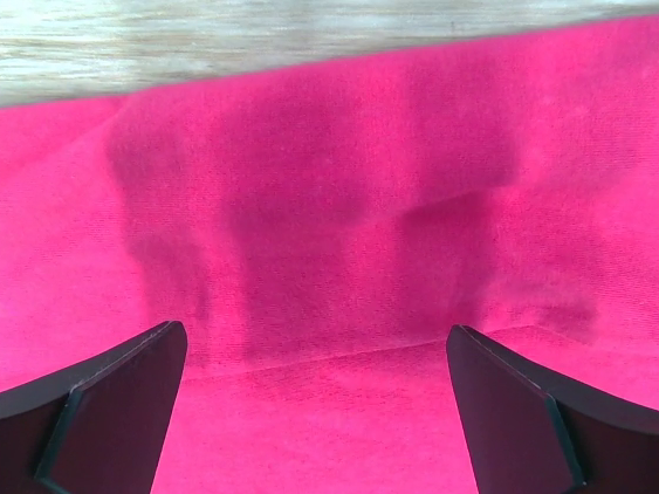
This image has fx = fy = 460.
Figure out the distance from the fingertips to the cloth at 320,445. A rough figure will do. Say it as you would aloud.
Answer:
five centimetres
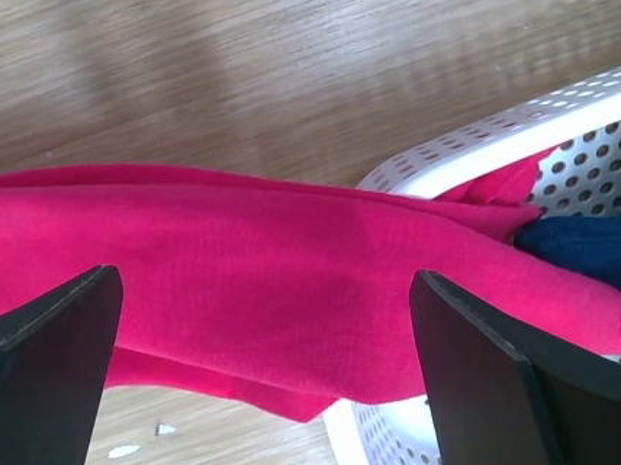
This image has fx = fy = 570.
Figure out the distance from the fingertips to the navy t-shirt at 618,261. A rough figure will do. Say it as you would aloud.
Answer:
eighteen centimetres
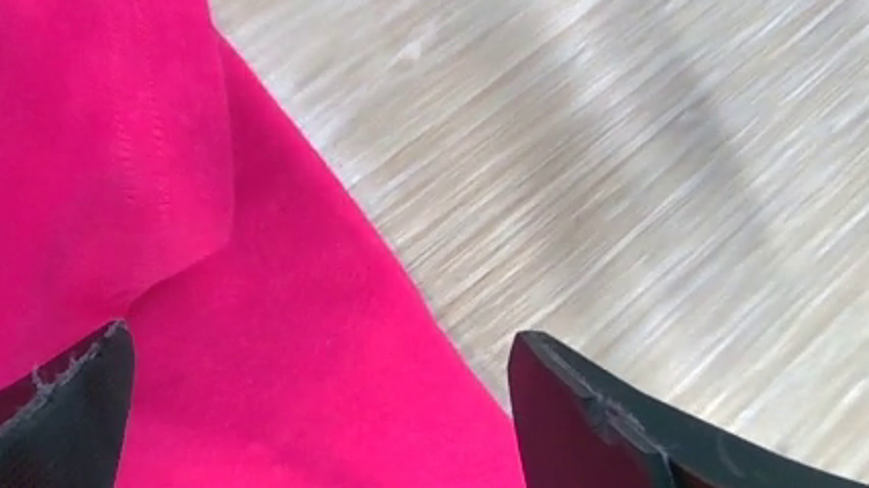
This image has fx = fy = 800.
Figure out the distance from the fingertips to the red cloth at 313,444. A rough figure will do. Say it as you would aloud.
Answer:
seven centimetres
